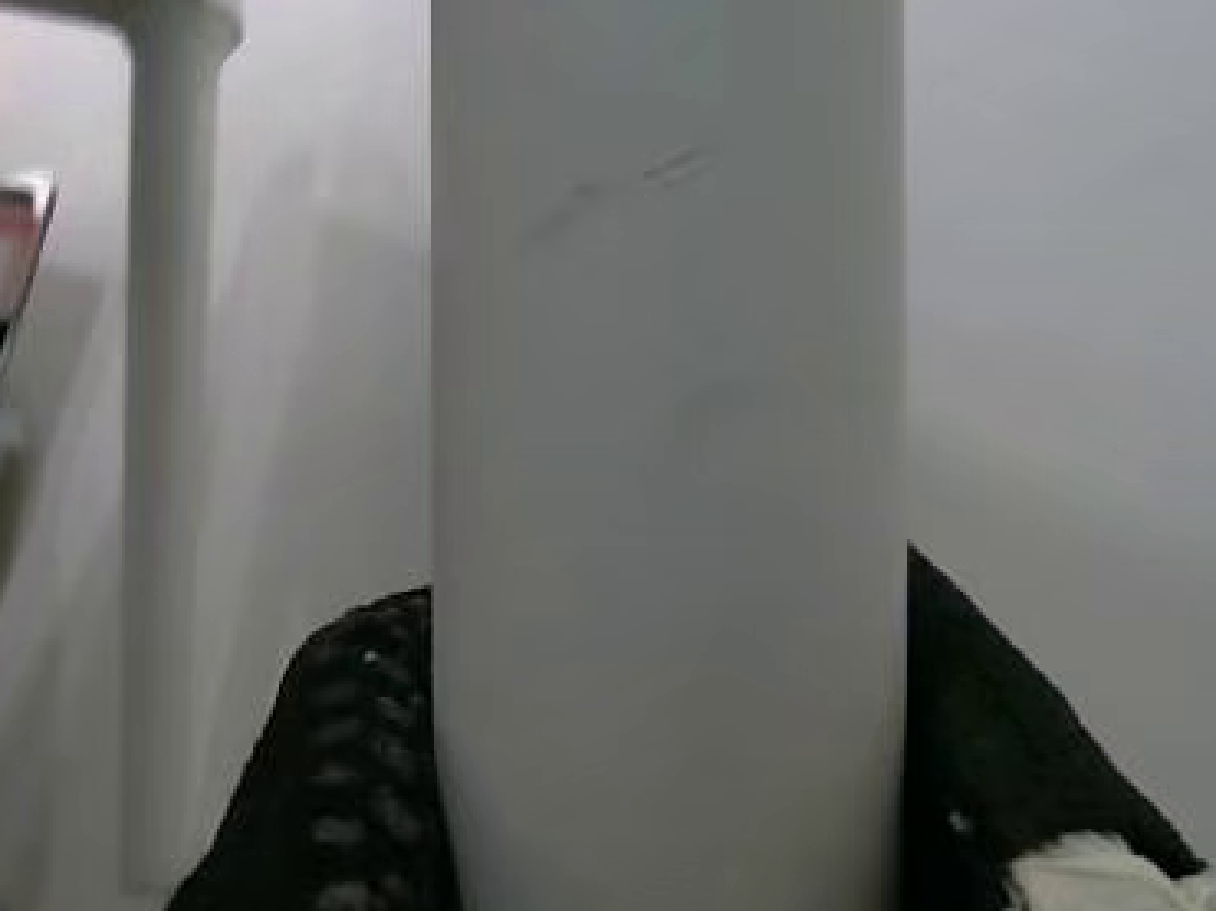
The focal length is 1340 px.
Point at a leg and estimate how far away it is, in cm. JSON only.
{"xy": [668, 570], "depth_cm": 6.8}
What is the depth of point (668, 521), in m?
0.07
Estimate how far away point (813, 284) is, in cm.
6.9
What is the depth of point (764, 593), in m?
0.07
